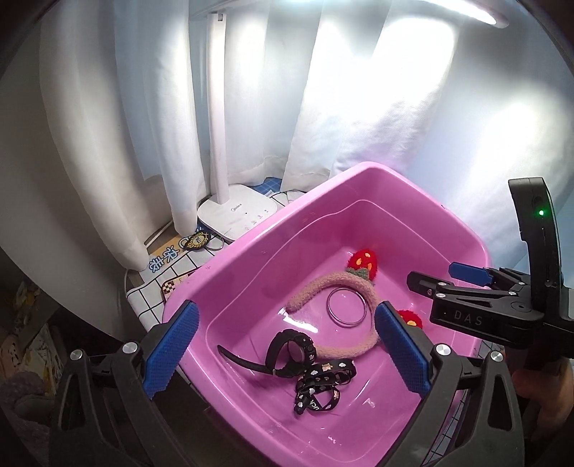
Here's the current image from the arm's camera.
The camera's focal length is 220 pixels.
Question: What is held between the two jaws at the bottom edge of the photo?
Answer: Nothing appears to be held between those jaws.

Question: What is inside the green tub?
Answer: The tub is pink, not green; it holds hair accessories

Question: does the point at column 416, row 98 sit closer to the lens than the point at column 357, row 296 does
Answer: Yes.

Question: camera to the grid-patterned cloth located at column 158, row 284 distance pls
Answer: 340 mm.

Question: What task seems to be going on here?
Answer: Sorting or picking up hair accessories

